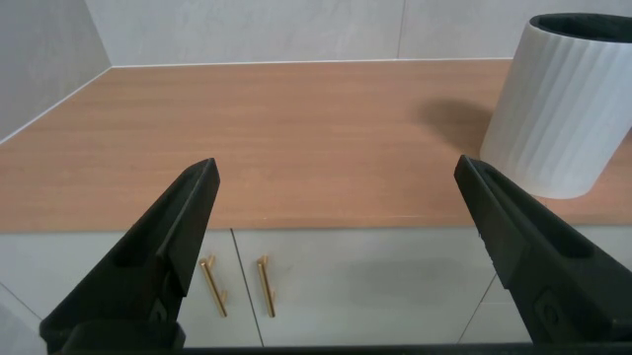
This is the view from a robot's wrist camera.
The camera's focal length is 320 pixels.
Along the camera's viewing axis, the spot at column 31, row 323 is 0.558 metres out.
The camera is separated from the spot at column 54, row 44 by 0.642 metres.
The camera sees the spot at column 425, row 316 at a depth of 0.554 metres.
A string stretched from the spot at column 430, row 78 to the spot at column 31, row 323 would measure 0.906 metres.
Looking at the spot at column 160, row 176 and the spot at column 430, row 78, what sits nearer the lens is the spot at column 160, row 176.
From the spot at column 54, row 44 to the spot at column 378, row 87 it is 0.660 metres.
